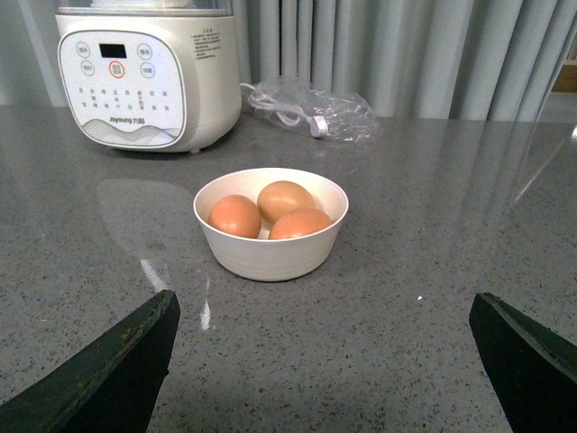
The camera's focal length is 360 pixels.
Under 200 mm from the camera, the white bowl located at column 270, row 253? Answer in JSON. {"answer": false}
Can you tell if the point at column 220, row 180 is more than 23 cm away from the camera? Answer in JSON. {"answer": true}
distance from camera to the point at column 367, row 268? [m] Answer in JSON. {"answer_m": 0.281}
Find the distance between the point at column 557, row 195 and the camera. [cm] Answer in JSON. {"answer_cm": 39.6}
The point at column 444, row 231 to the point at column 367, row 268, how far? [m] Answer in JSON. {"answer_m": 0.099}
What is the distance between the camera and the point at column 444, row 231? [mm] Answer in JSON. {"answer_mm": 329}
